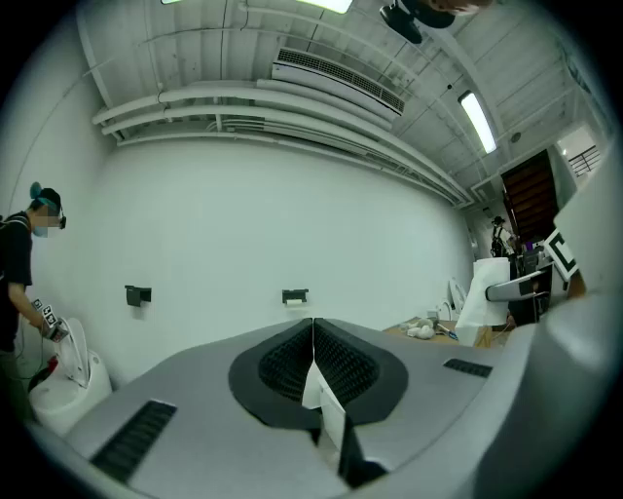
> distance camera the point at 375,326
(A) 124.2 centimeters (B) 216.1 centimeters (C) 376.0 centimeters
(A) 124.2 centimeters
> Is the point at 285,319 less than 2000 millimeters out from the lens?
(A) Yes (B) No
(A) Yes
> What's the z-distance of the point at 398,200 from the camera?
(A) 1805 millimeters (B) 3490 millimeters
(A) 1805 millimeters
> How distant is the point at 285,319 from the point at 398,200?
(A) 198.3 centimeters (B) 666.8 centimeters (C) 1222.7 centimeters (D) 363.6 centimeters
(A) 198.3 centimeters
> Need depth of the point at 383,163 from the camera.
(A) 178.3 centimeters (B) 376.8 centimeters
(A) 178.3 centimeters
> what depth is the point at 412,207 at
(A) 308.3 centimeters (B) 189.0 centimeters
(B) 189.0 centimeters
